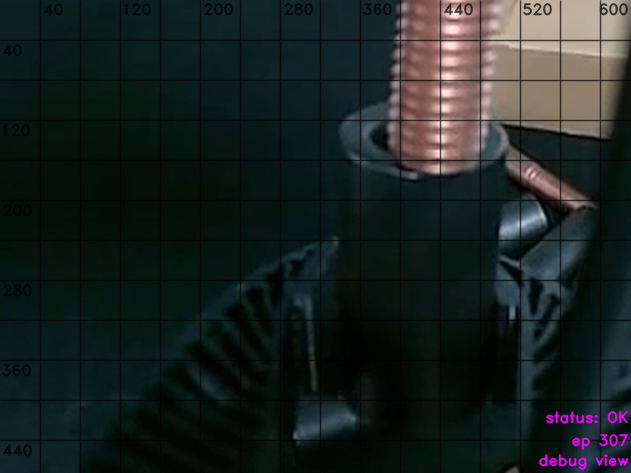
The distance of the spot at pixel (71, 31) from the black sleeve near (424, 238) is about 38.2 centimetres.
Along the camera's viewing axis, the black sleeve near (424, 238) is 10.4 centimetres out.
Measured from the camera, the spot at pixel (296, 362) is 11.0 centimetres away.
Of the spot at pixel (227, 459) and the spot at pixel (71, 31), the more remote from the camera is the spot at pixel (71, 31).
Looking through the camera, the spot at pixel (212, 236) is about 32.8 centimetres away.
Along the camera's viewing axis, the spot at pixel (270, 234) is 32.4 centimetres out.
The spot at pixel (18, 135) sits 39.8 centimetres from the camera.
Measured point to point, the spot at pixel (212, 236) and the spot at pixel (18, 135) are 11.6 centimetres apart.
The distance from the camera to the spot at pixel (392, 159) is 10.4 centimetres.
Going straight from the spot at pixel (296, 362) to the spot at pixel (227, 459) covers 1.9 centimetres.
